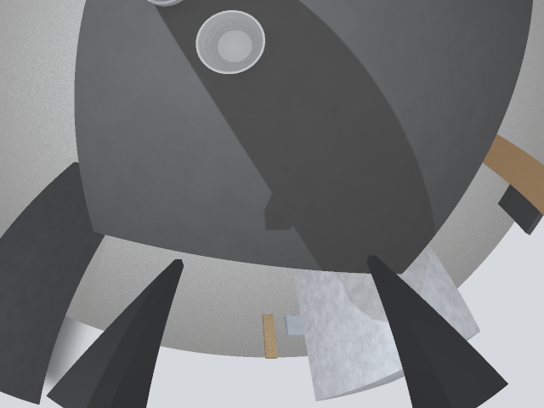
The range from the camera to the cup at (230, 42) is 29.6 centimeters.
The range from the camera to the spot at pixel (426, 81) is 34.4 centimeters.
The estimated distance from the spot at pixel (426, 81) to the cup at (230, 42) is 39.2 centimeters.
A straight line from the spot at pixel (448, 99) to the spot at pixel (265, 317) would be 270.9 centimeters long.
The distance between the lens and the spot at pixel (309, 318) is 126.8 centimeters.
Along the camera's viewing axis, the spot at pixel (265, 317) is 249.0 centimeters out.
